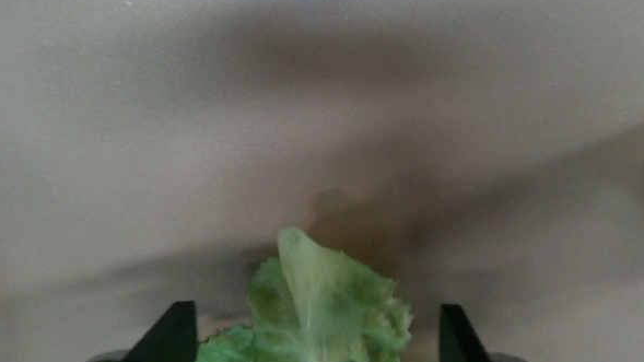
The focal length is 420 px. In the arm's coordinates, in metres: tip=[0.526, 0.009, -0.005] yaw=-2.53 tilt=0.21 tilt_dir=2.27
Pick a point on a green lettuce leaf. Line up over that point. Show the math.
Green lettuce leaf: at (317, 357)
Where the gripper would land: (322, 315)
Gap right in the image ~ -0.001 m
Gap up in the image ~ -0.005 m
Image right, in the arm's axes = (cos(yaw), sin(yaw)) = (cos(-2.53), sin(-2.53)) = (-0.819, -0.574)
Image up, in the arm's axes = (-sin(yaw), cos(yaw)) = (0.574, -0.819)
Move = gap right * image right + gap up * image up = -0.001 * (-0.819, -0.574) + (-0.005) * (0.574, -0.819) = (-0.002, 0.005) m
Goal = tip + move = (0.526, 0.009) + (-0.002, 0.005) = (0.524, 0.014) m
Length of the move = sqrt((-0.002)**2 + 0.005**2) = 0.005 m
Lined up before moving (within 0.02 m)? 0.005 < 0.02, so yes
